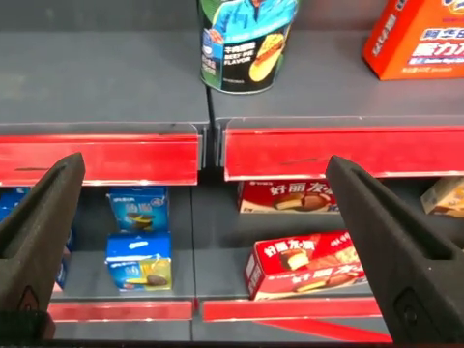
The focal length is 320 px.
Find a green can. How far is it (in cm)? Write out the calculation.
Position in the image: (250, 43)
Endpoints: (201, 47), (284, 47)
Size in the image = 284 - 201 = 83 px
True size ≈ 6.2 cm
Depth = focal length * true size / size in the image = 320 * 6.2 / 83 = 23.9 cm
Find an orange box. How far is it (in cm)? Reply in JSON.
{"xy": [438, 40], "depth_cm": 24.0}
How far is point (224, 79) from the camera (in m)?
0.248
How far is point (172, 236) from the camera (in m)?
0.639
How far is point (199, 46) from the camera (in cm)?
30.3
